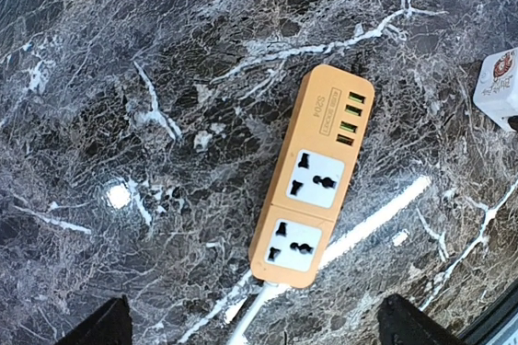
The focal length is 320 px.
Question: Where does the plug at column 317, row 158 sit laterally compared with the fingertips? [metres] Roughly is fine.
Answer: right: 0.04

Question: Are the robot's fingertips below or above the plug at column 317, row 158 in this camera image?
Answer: below

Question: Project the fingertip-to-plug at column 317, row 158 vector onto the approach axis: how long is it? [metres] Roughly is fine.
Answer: 0.13

